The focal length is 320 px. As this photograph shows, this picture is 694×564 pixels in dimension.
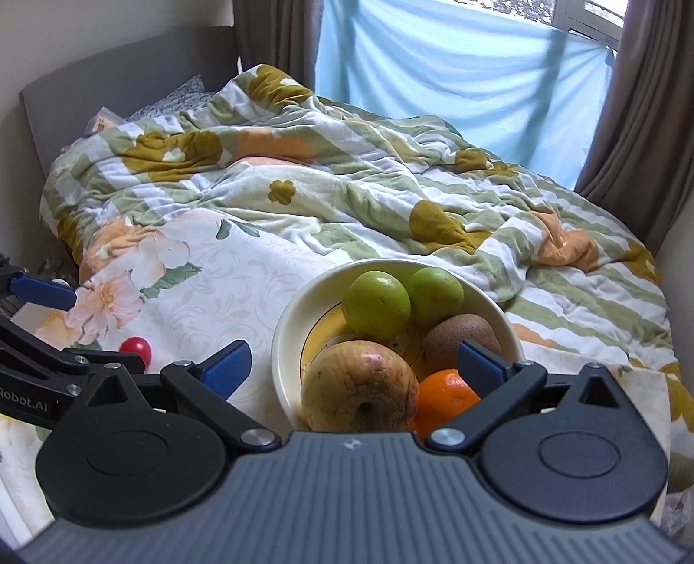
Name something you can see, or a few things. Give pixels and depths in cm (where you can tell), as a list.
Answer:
- kiwi (460, 334)
- cream bowl (286, 330): 23.2 cm
- big brownish apple (360, 386): 16.5 cm

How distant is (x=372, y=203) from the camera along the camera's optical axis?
68.2 centimetres

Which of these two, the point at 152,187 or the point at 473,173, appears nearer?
the point at 152,187

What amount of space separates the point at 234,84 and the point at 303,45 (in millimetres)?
446

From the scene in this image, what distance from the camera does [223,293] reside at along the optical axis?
11.44 inches

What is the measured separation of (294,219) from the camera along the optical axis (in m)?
0.667

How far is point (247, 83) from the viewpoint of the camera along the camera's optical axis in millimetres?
938

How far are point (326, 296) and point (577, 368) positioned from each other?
0.264 m

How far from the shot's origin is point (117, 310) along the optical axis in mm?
257

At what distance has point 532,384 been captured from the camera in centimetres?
7.4

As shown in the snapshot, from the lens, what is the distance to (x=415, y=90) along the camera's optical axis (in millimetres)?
1240

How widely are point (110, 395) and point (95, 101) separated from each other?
125.3cm

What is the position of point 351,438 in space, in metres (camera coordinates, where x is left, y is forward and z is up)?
(0.000, 0.057, -0.034)

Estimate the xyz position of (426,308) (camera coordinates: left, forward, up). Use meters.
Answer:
(-0.059, 0.248, -0.032)

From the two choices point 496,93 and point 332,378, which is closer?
point 332,378

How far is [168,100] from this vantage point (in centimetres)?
101.0

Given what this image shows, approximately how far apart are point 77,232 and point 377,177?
82.4 cm

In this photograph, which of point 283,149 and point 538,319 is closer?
point 538,319
